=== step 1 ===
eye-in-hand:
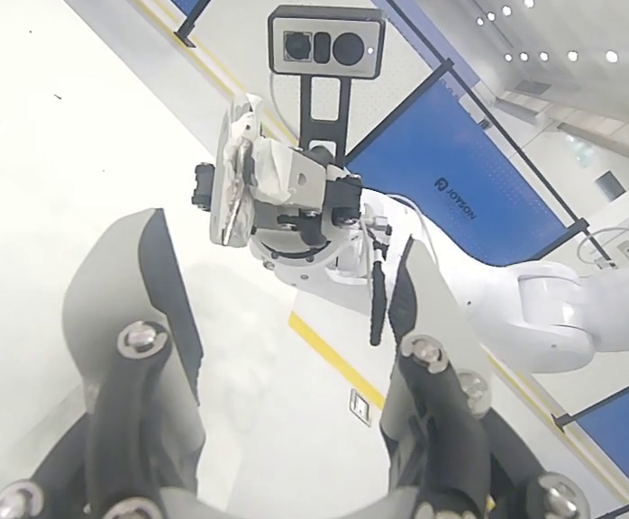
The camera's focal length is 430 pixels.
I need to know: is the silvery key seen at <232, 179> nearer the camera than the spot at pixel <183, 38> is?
Yes.
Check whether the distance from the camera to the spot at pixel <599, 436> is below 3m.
No.
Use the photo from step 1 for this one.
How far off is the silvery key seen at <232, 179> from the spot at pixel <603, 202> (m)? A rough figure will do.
Roughly 7.6m.
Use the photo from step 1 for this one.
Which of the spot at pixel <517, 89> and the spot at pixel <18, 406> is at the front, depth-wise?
The spot at pixel <18, 406>.
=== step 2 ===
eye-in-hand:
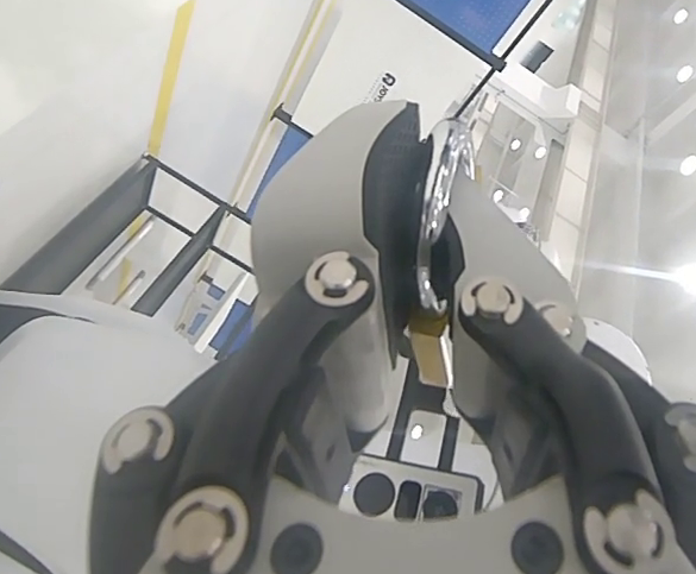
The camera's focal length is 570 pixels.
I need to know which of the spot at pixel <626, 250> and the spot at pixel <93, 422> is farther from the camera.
The spot at pixel <626, 250>.
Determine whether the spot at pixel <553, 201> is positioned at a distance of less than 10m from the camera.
Yes.
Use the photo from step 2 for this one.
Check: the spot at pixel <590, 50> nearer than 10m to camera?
Yes.
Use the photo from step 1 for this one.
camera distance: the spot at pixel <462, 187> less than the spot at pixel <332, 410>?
No.
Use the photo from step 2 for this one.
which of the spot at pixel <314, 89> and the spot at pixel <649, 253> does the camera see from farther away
The spot at pixel <649, 253>.
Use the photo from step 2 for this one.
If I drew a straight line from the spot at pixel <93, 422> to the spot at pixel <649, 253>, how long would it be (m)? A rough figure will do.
Roughly 7.2m.
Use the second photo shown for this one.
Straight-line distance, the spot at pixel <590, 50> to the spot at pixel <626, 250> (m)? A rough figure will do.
Roughly 3.0m.
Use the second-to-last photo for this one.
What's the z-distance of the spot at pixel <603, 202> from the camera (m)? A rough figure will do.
Roughly 6.4m.
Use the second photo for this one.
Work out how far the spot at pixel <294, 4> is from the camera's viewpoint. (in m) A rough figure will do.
Roughly 3.0m.
